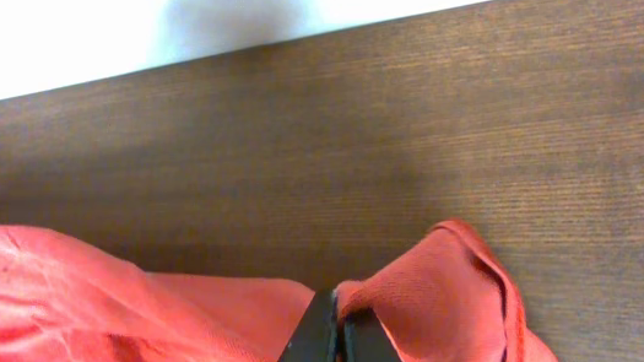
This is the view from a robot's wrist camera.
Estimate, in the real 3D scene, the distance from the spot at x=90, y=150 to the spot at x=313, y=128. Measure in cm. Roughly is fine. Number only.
22
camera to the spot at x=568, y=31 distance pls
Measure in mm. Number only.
211
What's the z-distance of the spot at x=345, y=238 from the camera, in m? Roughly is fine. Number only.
0.25
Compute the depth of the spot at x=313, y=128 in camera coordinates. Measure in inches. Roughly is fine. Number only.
11
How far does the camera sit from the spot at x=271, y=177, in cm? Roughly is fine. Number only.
27
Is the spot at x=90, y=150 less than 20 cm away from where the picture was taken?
no
